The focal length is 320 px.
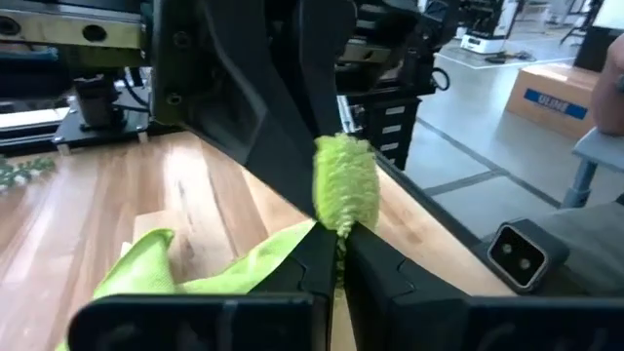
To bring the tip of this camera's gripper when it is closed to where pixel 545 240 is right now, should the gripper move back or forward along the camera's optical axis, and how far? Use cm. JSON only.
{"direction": "forward", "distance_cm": 15.1}

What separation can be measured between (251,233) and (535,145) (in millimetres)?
2725

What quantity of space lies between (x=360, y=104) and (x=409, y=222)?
1.183 ft

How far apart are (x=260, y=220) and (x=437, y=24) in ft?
1.76

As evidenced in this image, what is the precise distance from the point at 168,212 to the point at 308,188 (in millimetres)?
313

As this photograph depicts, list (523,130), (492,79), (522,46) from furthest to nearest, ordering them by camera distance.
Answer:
(522,46)
(492,79)
(523,130)

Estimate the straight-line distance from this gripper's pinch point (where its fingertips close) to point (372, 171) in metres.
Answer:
0.02

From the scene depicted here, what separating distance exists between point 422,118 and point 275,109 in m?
2.90

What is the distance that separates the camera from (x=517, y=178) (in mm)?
2015

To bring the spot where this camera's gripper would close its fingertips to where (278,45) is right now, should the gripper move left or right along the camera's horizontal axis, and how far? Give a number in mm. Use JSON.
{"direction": "left", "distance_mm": 23}

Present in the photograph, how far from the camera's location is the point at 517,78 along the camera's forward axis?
108.28 inches

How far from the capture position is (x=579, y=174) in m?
0.77

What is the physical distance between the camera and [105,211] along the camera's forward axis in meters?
0.37

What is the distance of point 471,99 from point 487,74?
1.09m

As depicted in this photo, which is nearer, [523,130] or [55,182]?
[55,182]

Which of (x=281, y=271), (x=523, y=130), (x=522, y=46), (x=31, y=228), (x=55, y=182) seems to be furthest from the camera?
(x=522, y=46)

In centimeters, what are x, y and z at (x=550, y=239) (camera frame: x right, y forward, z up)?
(19.8, 26.1, -5.1)

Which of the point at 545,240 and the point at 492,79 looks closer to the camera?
the point at 545,240

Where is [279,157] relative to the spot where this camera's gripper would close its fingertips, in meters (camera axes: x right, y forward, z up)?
(-0.022, 0.001, 0.026)

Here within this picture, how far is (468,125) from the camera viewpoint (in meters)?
2.68

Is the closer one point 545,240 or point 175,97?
point 175,97

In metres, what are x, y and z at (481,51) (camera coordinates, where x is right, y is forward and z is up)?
(2.392, 4.482, 1.819)

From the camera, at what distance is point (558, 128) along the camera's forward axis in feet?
8.29

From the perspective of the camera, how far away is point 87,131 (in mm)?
489

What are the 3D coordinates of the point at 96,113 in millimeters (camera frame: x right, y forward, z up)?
(-340, 488, 101)

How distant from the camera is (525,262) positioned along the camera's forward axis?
27.0 cm

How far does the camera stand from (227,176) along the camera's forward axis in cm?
43.2
